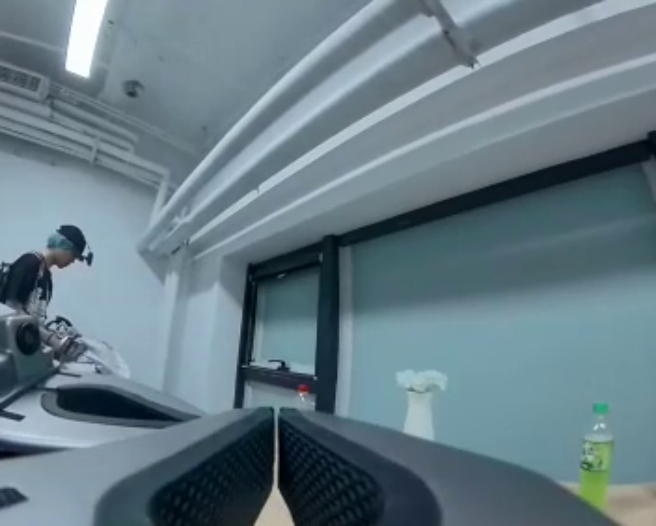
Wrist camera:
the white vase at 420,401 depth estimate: 708 millimetres
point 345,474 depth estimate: 71 millimetres
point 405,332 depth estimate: 1269 millimetres
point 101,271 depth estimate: 1913 millimetres
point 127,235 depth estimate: 2152 millimetres
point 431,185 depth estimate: 1139 millimetres
